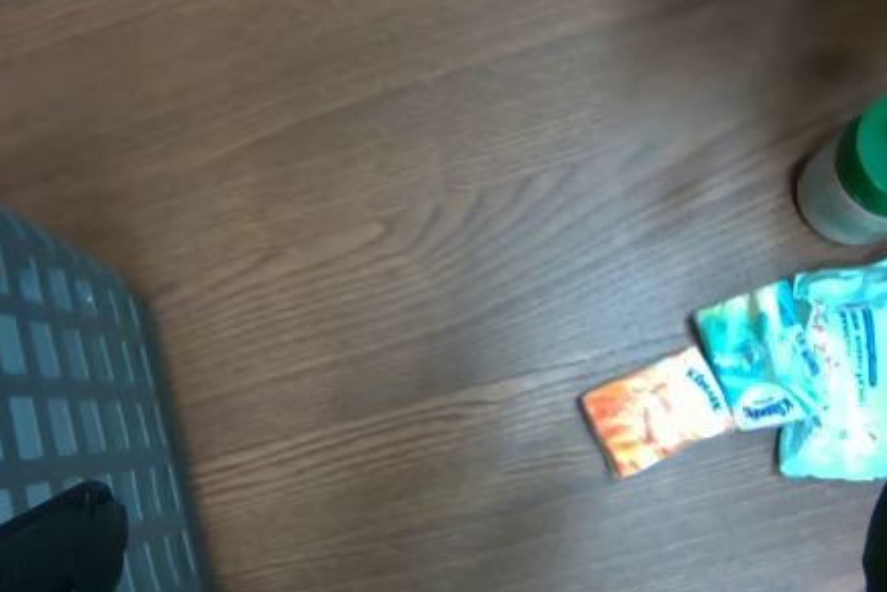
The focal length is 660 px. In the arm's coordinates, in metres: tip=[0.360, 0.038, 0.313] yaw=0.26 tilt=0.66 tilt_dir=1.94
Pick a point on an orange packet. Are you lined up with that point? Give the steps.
Orange packet: pixel (656, 409)
Going straight down, the gripper lands at: (515, 442)
Error right in the picture: about 0.080 m
Error up in the picture: about 0.020 m
Picture right, in the arm's axes = (cos(yaw), sin(yaw)) = (cos(0.26), sin(0.26)) = (0.966, 0.257)
Picture up, in the arm's axes = (-sin(yaw), cos(yaw)) = (-0.257, 0.966)
Move = error right * picture right + error up * picture up = 0.080 * (0.966, 0.257) + 0.020 * (-0.257, 0.966) = (0.072, 0.040) m
New position = tip + move = (0.360, 0.038) + (0.072, 0.040) = (0.432, 0.078) m
Distance to move = sqrt(0.072^2 + 0.040^2) = 0.082 m
Lined up (within 0.02 m)? 0.082 >= 0.02, so no
